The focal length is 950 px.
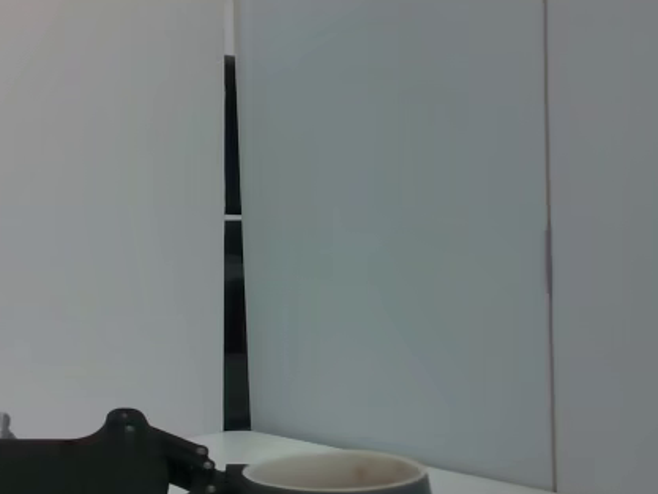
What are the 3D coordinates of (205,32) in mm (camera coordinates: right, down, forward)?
(-124, -216, 967)

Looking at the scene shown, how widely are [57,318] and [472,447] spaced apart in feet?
1.26

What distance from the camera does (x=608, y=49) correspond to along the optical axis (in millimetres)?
678

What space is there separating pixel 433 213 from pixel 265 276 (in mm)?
238

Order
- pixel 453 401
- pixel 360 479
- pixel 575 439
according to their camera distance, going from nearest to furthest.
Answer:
pixel 360 479
pixel 575 439
pixel 453 401

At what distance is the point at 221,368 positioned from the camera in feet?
3.23

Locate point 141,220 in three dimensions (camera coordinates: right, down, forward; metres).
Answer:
(-0.182, -0.026, 0.918)

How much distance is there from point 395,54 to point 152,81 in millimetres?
246

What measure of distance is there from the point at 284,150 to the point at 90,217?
201 mm

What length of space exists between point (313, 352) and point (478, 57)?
0.33 meters

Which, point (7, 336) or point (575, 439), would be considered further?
point (7, 336)

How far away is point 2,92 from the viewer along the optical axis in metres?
0.82

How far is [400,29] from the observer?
825 mm

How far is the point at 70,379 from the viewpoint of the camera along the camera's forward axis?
0.87 m

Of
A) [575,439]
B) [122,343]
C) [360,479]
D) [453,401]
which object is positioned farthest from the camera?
[122,343]

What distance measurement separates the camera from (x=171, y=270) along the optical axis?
3.089 feet

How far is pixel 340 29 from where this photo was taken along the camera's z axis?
882mm

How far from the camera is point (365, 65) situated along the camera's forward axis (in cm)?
85.8

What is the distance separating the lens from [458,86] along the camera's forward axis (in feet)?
2.55

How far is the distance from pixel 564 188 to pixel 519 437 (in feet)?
0.63

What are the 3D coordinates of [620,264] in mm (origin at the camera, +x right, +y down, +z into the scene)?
(200, 12, 672)

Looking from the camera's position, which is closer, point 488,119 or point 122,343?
point 488,119

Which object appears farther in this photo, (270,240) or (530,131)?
(270,240)
